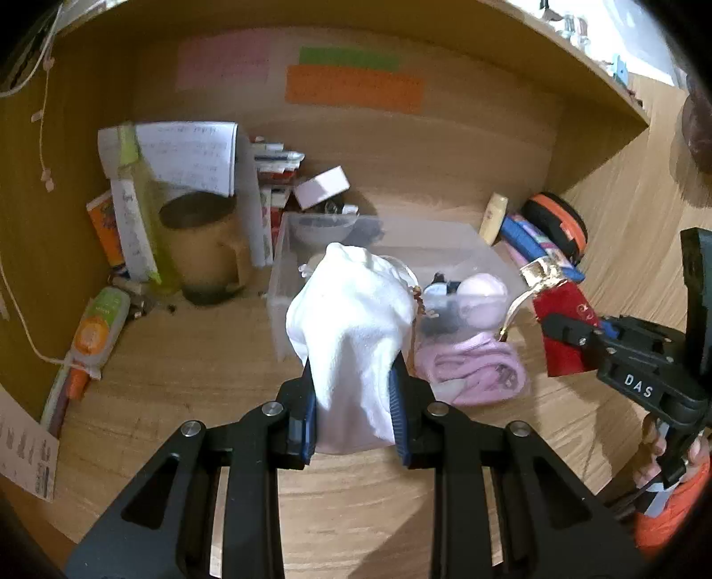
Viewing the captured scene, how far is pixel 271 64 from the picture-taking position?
0.911 feet

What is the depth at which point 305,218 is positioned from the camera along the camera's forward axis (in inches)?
12.68

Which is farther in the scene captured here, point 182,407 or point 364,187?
point 364,187

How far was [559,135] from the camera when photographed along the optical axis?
0.377 m

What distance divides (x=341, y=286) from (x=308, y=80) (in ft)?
1.186

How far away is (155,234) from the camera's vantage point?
0.806 ft

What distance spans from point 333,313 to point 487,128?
1.541 feet

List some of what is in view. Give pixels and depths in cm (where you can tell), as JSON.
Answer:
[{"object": "pink cloth pouch", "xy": [476, 370], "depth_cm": 23.3}, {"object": "white drawstring pouch", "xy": [354, 321], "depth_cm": 9.9}, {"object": "clear plastic bin", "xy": [278, 276]}, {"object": "pink round case", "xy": [483, 296], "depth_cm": 23.1}, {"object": "brown canister", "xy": [205, 245], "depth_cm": 23.6}, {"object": "tube", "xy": [96, 330]}]

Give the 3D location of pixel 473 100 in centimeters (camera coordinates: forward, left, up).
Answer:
(34.7, -19.7, 31.4)

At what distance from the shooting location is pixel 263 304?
0.301m

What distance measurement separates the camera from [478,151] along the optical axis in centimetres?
40.9

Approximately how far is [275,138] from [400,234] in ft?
0.771

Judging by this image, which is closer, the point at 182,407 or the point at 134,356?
the point at 182,407

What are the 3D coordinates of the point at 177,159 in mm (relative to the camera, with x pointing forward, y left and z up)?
(203, 173, 125)

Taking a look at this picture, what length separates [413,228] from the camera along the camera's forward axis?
352 millimetres

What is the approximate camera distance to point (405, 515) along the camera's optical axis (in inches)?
5.63

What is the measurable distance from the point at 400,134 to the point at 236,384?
0.407m

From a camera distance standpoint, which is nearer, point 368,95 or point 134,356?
point 134,356
